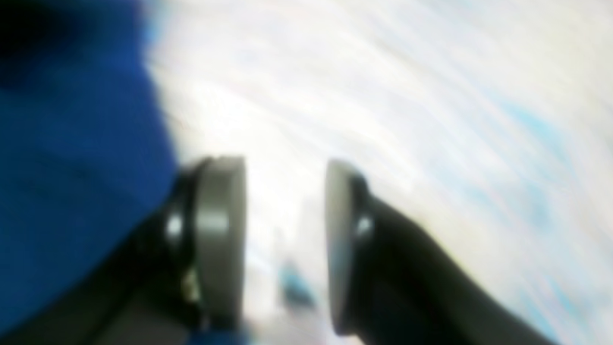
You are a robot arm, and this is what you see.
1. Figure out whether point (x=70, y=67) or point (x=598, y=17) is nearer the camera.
point (x=70, y=67)
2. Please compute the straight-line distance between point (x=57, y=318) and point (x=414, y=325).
5.9 centimetres
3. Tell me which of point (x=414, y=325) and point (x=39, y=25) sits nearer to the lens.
point (x=414, y=325)
